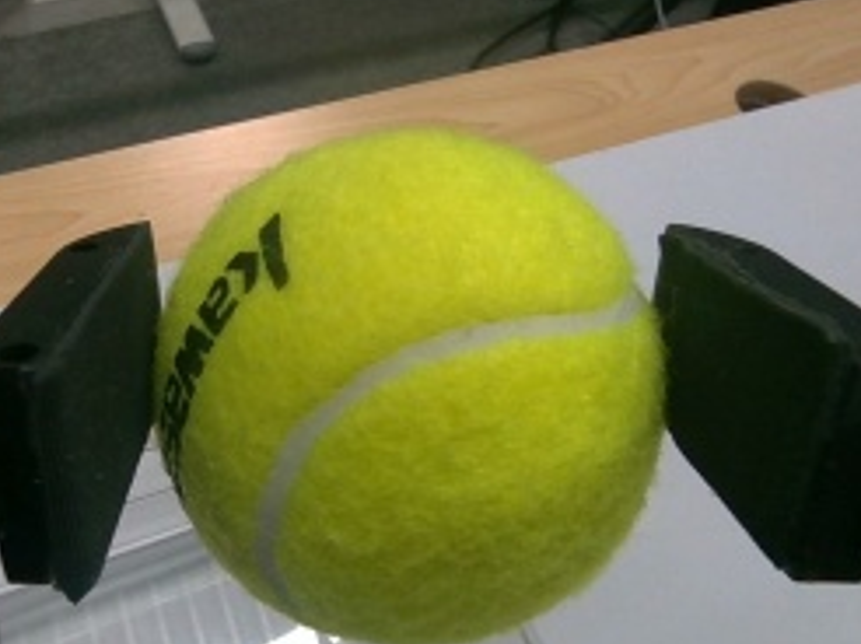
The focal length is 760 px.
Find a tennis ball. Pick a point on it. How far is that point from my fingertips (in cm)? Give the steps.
Where the fingertips would meet: at (390, 310), depth ≈ 10.8 cm
Tennis ball: at (411, 341), depth ≈ 6.6 cm
Forward = object depth - fingertip depth = 6.6 - 10.8 = -4.2 cm
Right of the fingertips ≈ 0.0 cm
Down from the fingertips ≈ 0.4 cm
Total distance = sqrt(forward^2 + right^2 + down^2) = sqrt((-4.2)^2 + 0.0^2 + 0.4^2) = 4.2 cm
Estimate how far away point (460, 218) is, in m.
0.071
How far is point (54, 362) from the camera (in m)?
0.074
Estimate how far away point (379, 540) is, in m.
0.071
